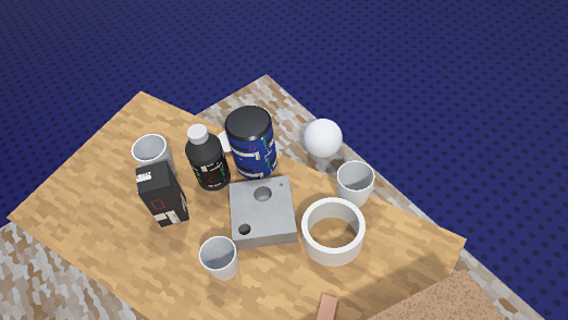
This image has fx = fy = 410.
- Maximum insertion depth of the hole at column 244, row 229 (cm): 3.2 centimetres
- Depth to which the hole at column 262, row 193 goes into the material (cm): 1.6 centimetres
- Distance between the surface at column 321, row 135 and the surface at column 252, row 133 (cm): 12.0 centimetres
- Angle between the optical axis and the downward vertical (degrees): 37 degrees
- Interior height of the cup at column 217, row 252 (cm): 5.1 centimetres
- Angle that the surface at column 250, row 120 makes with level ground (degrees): 0 degrees
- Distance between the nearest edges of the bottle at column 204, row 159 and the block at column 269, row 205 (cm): 2.2 centimetres
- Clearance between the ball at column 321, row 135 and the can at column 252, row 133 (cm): 4.9 centimetres
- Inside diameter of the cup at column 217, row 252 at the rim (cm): 4.9 centimetres
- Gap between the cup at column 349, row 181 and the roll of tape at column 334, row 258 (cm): 0.9 centimetres
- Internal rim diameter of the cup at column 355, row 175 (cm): 5.3 centimetres
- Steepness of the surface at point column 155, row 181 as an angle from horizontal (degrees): 0 degrees
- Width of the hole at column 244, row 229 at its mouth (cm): 1.9 centimetres
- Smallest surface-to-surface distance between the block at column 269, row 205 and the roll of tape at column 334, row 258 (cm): 0.7 centimetres
